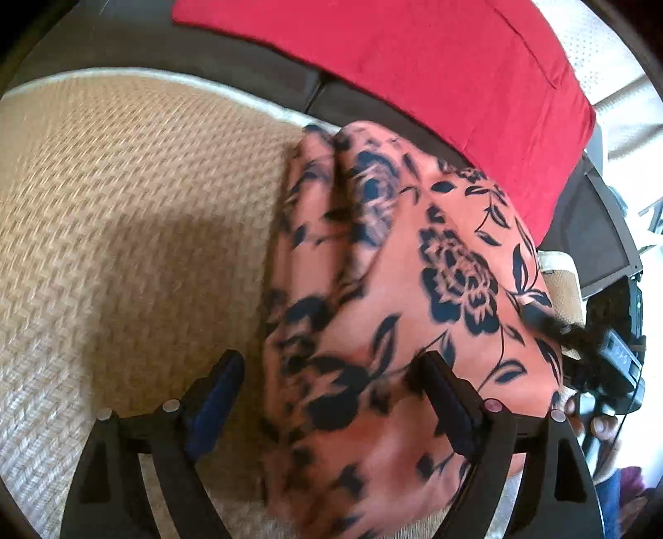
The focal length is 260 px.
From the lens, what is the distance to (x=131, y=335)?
8.5cm

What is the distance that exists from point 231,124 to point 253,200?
3.18 inches

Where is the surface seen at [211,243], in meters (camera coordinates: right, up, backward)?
(-0.063, 0.021, -0.122)

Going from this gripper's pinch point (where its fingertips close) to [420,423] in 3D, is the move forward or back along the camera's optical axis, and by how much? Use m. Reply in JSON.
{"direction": "back", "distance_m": 0.043}

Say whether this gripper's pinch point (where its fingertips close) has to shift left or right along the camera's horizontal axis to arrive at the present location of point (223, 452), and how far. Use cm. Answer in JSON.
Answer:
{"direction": "left", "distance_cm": 4.7}

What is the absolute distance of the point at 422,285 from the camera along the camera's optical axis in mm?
109

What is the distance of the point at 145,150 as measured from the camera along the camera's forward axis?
0.364ft

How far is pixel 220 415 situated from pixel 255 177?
14.2 centimetres

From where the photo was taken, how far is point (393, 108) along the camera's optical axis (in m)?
0.26

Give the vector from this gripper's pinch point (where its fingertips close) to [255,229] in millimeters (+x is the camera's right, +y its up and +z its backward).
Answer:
(-43, 66, -10)

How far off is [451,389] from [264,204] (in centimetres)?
14.1

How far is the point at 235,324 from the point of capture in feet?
0.38

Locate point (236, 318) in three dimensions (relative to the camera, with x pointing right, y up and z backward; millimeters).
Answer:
(-45, -16, -117)

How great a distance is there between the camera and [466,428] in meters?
0.06

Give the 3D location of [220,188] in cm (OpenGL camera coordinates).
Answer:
(-6.7, 5.8, -13.6)

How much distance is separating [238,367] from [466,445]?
0.296 ft

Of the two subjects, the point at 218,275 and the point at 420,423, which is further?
the point at 218,275

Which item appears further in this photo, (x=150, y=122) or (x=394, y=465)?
(x=150, y=122)

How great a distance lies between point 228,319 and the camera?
11.5 centimetres

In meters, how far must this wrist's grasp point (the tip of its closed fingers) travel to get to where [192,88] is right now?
0.24

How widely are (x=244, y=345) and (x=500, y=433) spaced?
0.364ft

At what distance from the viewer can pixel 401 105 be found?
25.7 cm

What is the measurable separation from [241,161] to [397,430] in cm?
17.9

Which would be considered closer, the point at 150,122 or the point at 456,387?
the point at 456,387

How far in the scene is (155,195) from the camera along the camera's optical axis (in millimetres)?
109
